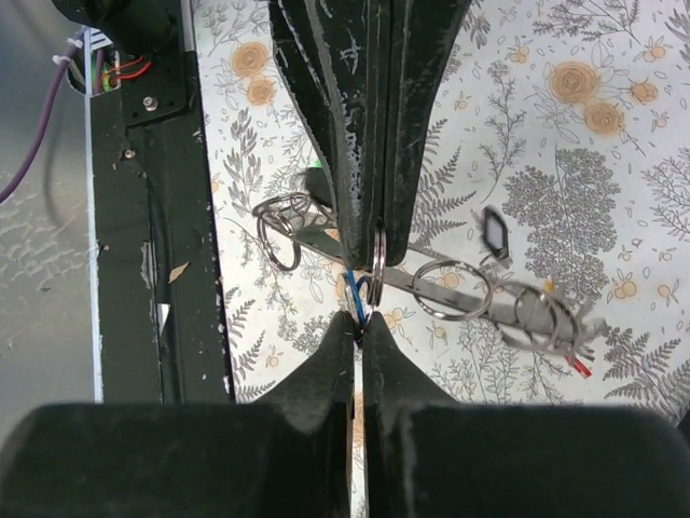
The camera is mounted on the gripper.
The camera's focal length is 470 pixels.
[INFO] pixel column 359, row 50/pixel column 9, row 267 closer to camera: pixel column 359, row 50
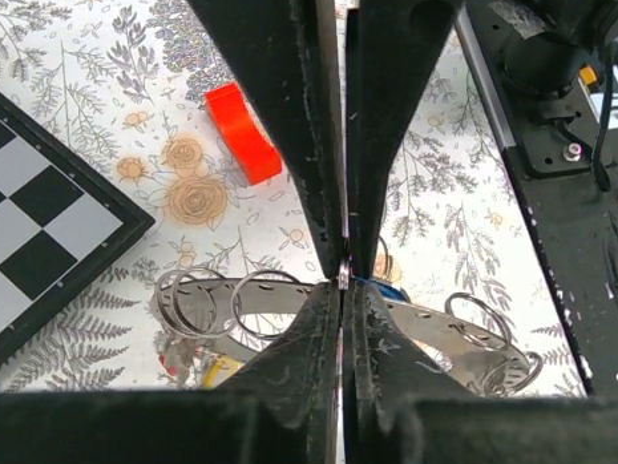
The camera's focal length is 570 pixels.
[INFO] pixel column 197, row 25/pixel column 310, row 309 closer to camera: pixel column 310, row 309
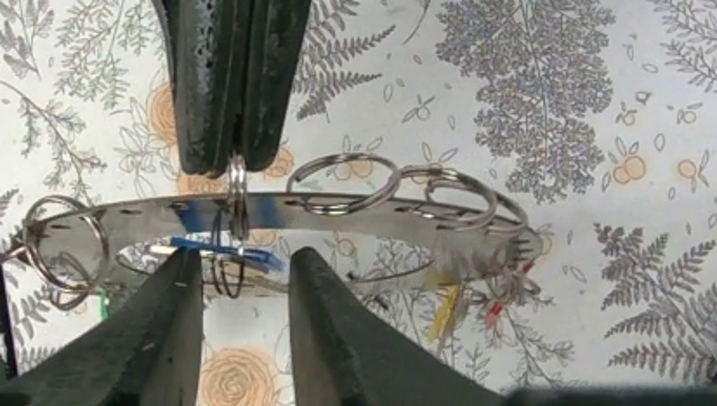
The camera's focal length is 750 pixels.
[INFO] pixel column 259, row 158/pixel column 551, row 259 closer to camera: pixel column 259, row 158
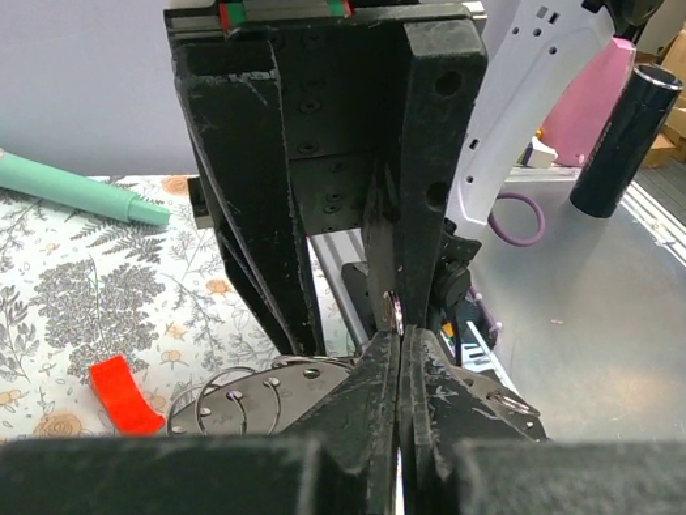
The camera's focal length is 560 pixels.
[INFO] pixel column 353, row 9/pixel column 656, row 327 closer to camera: pixel column 353, row 9
